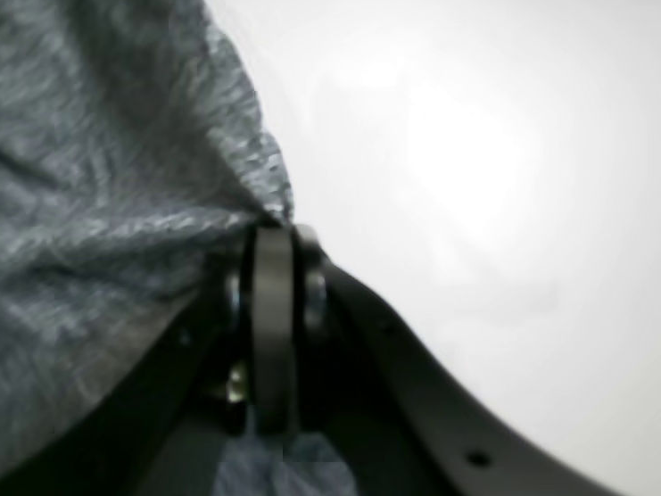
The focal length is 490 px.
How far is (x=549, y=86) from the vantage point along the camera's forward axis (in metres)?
0.224

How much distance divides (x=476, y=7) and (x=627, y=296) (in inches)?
5.52

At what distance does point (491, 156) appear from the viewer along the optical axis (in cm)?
21.5

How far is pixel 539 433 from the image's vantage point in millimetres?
209

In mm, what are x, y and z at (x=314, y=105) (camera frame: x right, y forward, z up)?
(-7, 203, 58)

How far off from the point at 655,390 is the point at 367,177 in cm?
15.6

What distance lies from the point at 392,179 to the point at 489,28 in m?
0.079

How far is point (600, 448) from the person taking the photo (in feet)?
0.705

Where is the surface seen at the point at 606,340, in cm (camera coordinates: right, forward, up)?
(11.7, 21.9, -4.0)

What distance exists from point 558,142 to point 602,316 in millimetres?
77

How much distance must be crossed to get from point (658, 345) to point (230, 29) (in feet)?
0.741

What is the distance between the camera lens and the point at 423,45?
214 mm

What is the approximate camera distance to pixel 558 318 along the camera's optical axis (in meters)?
0.215

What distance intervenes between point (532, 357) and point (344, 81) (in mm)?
139

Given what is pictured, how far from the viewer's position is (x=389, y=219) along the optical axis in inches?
8.05

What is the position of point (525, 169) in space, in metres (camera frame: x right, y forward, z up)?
(0.082, 0.218, 0.033)

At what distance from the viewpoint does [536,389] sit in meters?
0.210

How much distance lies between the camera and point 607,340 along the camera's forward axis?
8.64 inches
